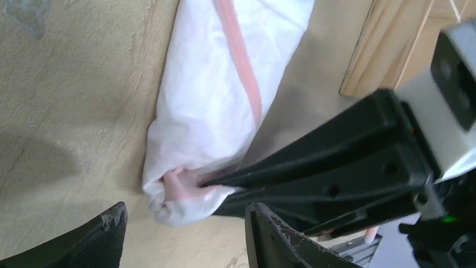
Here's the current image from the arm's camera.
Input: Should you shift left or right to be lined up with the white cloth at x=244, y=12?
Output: right
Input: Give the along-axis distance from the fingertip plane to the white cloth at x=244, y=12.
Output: around 9.5 cm
